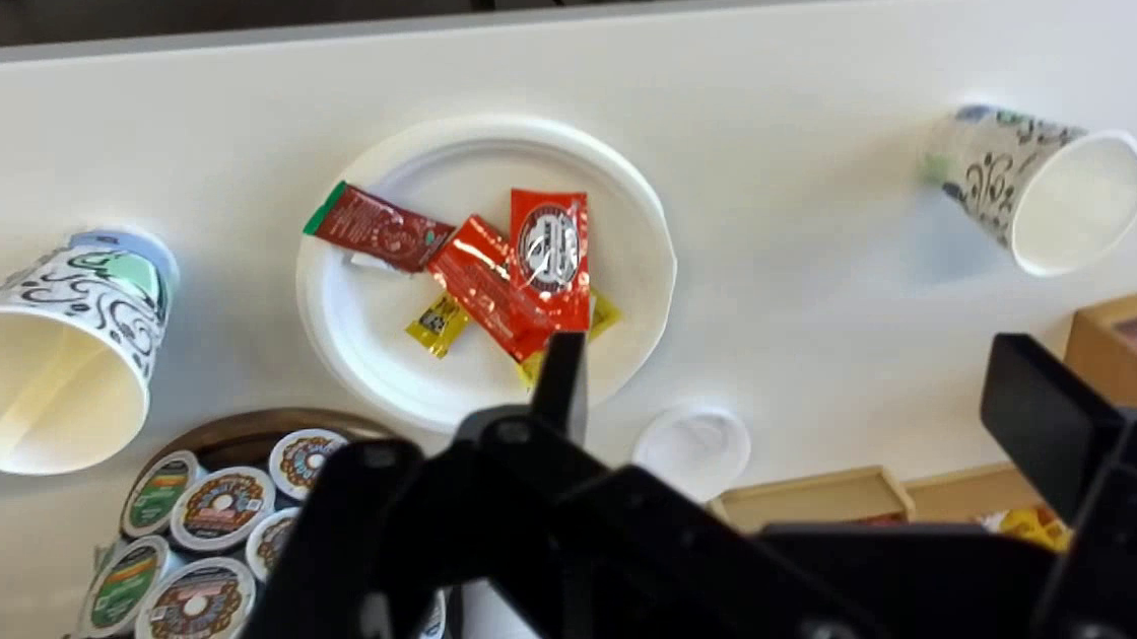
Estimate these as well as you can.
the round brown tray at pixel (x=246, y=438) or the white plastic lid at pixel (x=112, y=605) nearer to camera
white plastic lid
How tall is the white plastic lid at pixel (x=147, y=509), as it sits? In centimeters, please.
7.2
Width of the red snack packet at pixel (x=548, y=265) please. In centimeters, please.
4.5
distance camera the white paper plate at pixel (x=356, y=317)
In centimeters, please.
44.7
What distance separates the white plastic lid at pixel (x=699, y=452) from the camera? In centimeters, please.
58.2
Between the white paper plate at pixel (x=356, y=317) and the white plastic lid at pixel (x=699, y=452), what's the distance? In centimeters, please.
27.8
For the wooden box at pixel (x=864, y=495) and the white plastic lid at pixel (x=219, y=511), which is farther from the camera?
wooden box
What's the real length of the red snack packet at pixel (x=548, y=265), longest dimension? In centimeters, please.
7.7
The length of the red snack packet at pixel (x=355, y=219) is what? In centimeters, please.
6.8
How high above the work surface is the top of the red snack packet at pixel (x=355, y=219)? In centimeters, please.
2.7
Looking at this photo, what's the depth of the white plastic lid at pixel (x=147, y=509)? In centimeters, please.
42.0
